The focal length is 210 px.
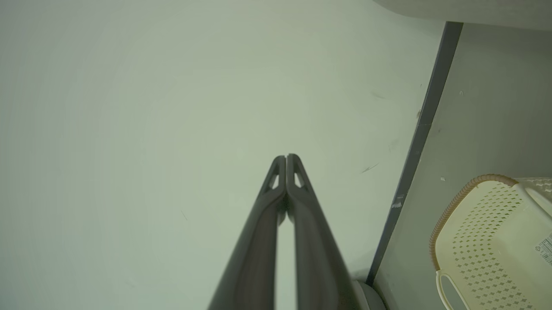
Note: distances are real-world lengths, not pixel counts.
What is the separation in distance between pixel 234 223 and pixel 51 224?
0.61 meters

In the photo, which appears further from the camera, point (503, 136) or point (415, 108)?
point (415, 108)

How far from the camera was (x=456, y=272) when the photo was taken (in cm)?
43.9

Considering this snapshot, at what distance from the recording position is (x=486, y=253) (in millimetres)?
443

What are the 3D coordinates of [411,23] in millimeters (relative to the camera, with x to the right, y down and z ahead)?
(295, -286, 458)

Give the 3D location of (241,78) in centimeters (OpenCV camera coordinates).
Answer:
(-8.1, -17.7, 49.8)

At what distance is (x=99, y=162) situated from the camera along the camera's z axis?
57.1cm

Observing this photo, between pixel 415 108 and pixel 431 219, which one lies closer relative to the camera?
pixel 415 108

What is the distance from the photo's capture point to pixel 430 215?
0.67 meters

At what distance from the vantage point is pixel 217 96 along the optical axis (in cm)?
51.7

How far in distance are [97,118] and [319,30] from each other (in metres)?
0.56

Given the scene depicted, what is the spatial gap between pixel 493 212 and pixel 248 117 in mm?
560

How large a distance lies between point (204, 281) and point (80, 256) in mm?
512

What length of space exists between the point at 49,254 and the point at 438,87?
140.8cm

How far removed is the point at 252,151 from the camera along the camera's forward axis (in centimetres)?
62.6

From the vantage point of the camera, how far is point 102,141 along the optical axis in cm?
53.9

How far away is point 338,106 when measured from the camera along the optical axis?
564 mm

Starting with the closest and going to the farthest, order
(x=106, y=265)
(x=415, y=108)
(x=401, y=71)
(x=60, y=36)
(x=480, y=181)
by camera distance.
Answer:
(x=480, y=181)
(x=60, y=36)
(x=401, y=71)
(x=415, y=108)
(x=106, y=265)

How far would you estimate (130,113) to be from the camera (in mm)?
508

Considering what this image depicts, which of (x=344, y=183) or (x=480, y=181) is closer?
(x=480, y=181)

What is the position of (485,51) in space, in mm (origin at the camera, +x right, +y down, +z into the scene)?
(446, -220, 436)

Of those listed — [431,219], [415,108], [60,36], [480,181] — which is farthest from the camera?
[431,219]

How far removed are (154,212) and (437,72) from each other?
92.3cm
